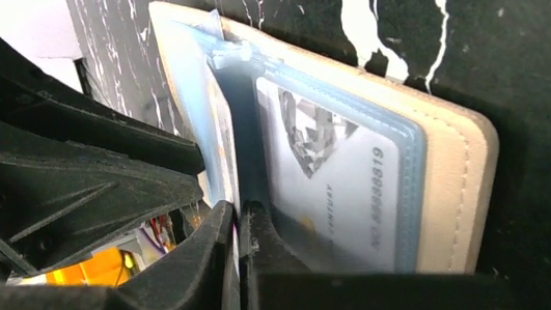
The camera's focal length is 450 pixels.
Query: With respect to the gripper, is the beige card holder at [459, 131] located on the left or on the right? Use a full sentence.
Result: To center on the beige card holder at [459, 131], the arm must translate right.
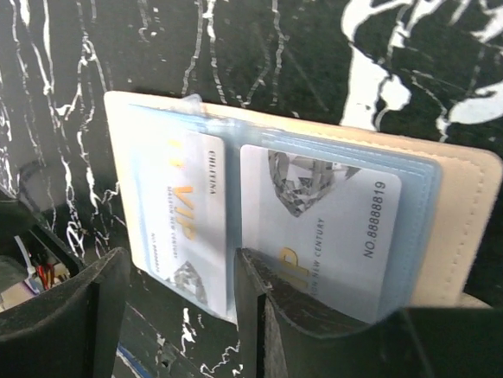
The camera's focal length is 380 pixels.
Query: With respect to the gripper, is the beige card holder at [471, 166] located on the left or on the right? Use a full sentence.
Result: To center on the beige card holder at [471, 166], the arm must translate right.
